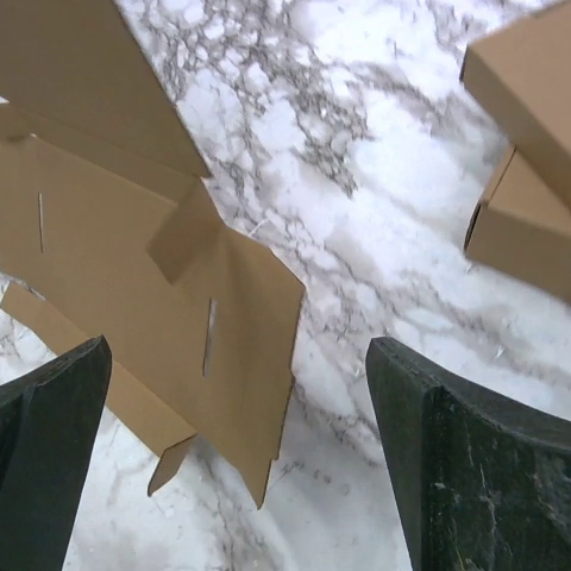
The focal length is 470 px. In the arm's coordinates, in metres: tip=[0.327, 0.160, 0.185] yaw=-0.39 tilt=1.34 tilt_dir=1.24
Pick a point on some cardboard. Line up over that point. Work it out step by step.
Cardboard: at (107, 225)
Where the gripper would land: (275, 388)
Error right in the picture: about -0.104 m
Error up in the picture: about 0.111 m
Picture right, in the arm's axes = (cos(yaw), sin(yaw)) = (cos(-0.39), sin(-0.39)) = (0.925, -0.380)
Picture up, in the arm's axes = (-sin(yaw), cos(yaw)) = (0.380, 0.925)
Move = error right * picture right + error up * picture up = -0.104 * (0.925, -0.380) + 0.111 * (0.380, 0.925) = (-0.054, 0.142) m
New position = tip + move = (0.327, 0.160) + (-0.054, 0.142) = (0.273, 0.302) m
Length of the move = sqrt((-0.054)^2 + 0.142^2) = 0.152 m
Already lined up (within 0.02 m)? 0.152 >= 0.02, so no
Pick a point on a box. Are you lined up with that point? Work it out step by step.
Box: at (554, 76)
Where the gripper would land: (275, 388)
Error right in the picture: about 0.155 m
Error up in the picture: about 0.161 m
Picture right, in the arm's axes = (cos(yaw), sin(yaw)) = (cos(-0.39), sin(-0.39)) = (0.925, -0.380)
Picture up, in the arm's axes = (-sin(yaw), cos(yaw)) = (0.380, 0.925)
Move = error right * picture right + error up * picture up = 0.155 * (0.925, -0.380) + 0.161 * (0.380, 0.925) = (0.205, 0.090) m
New position = tip + move = (0.327, 0.160) + (0.205, 0.090) = (0.532, 0.250) m
Length of the move = sqrt(0.205^2 + 0.090^2) = 0.224 m
Lined up (within 0.02 m)? 0.224 >= 0.02, so no
